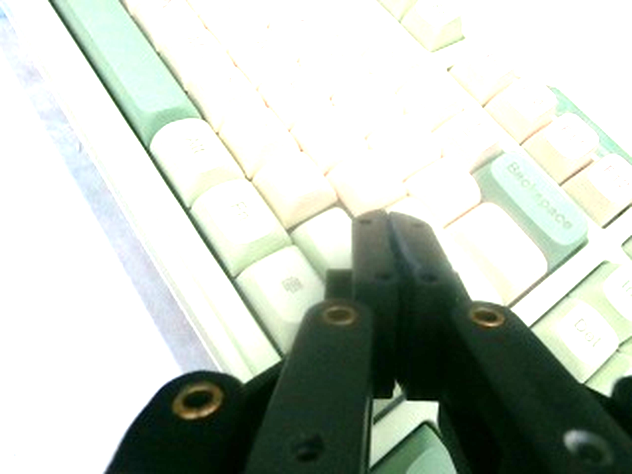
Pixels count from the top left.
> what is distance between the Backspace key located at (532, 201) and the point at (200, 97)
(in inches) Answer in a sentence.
The distance from the Backspace key located at (532, 201) to the point at (200, 97) is 4.0 inches.
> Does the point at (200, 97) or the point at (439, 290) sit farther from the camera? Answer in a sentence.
Looking at the point at (200, 97) and the point at (439, 290), the one further back is the point at (200, 97).
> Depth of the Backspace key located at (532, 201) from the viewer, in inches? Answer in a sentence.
The distance from the camera to the Backspace key located at (532, 201) is 4.7 inches.
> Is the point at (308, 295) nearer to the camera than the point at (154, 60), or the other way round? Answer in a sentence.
In the depth comparison of the point at (154, 60) and the point at (308, 295), the closer one is the point at (308, 295).
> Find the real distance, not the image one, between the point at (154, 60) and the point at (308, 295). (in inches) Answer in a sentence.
The point at (308, 295) lies at a distance from the point at (154, 60) of about 3.4 inches.
